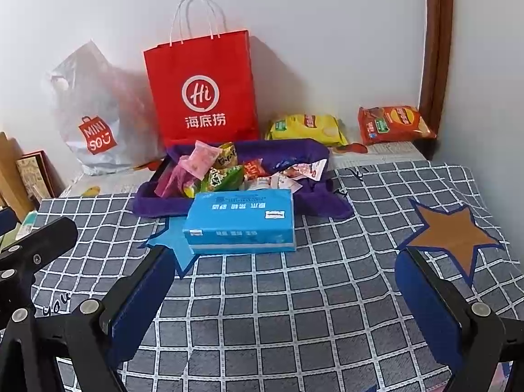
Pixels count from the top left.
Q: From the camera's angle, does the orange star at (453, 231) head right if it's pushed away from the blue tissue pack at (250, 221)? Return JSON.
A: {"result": "yes"}
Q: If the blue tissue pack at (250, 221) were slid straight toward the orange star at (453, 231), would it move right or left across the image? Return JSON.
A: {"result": "right"}
